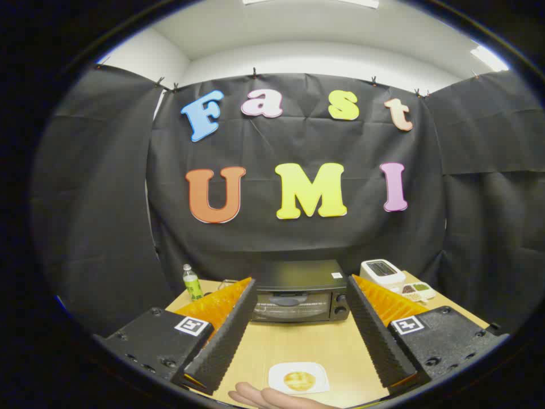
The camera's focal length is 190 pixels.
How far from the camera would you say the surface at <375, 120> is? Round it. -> ~36 inches
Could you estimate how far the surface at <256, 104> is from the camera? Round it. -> ~38 inches
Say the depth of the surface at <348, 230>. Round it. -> ~34 inches
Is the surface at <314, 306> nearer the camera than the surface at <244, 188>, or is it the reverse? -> The surface at <314, 306>
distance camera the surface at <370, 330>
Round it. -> ~3 inches
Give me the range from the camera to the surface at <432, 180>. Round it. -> ~33 inches
